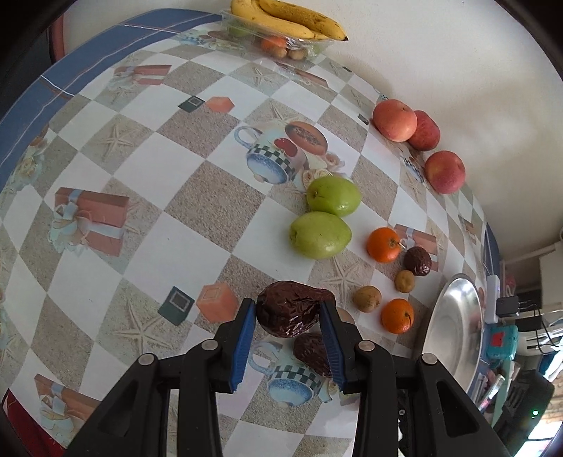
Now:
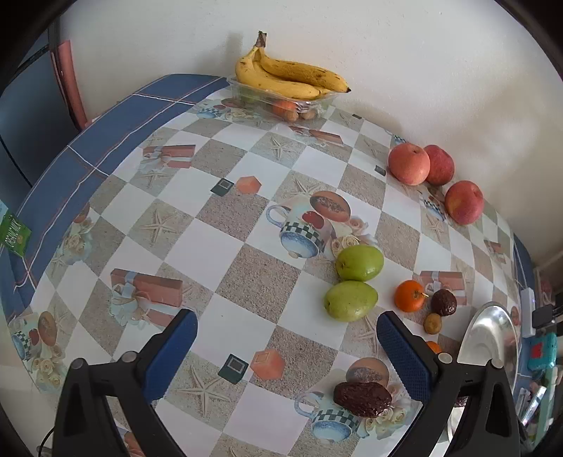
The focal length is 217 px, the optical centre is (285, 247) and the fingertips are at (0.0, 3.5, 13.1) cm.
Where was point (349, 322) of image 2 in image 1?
[317, 259]
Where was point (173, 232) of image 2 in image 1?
[129, 146]
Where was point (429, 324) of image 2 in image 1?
[402, 280]
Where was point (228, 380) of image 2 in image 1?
[169, 320]
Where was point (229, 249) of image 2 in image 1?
[187, 164]
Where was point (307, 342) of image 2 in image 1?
[265, 278]
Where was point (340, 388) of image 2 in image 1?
[302, 339]
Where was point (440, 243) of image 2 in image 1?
[416, 201]
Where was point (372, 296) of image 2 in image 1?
[346, 234]
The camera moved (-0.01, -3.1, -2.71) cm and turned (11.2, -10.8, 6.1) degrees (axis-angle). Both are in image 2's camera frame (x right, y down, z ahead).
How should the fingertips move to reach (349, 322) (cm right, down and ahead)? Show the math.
Same point in image 1: (317, 259)
Lens distortion: too large to triangulate
Depth by eye ≈ 18.0 cm
Right of the camera ≈ 5.8 cm
Down from the camera ≈ 6.7 cm
From the fingertips = (right, down, depth) - fingertips = (5.8, 6.7, 18.0) - (0.0, 3.5, 13.1) = (5.8, 3.2, 4.9) cm
Between the fingers? no
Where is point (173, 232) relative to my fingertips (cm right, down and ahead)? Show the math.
Same point in image 1: (129, 146)
Lens distortion: too large to triangulate
Depth by eye ≈ 21.0 cm
Right of the camera ≈ -11.9 cm
Down from the camera ≈ -1.5 cm
From the fingertips = (right, down, depth) - fingertips = (-11.9, -1.5, 21.0) - (0.0, 3.5, 13.1) = (-11.9, -5.0, 7.9) cm
Between the fingers? no
